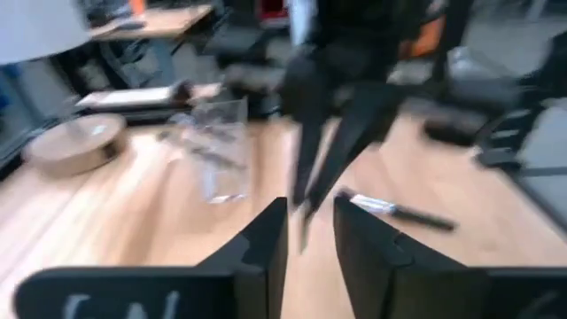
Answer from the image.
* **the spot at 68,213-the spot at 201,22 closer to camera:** the spot at 68,213
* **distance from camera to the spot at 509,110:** 15 centimeters
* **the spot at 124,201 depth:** 38 centimeters
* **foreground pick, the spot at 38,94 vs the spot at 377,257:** the spot at 377,257
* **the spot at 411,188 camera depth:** 37 centimeters
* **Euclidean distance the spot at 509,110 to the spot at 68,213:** 46 centimeters
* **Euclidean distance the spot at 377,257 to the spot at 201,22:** 204 centimeters
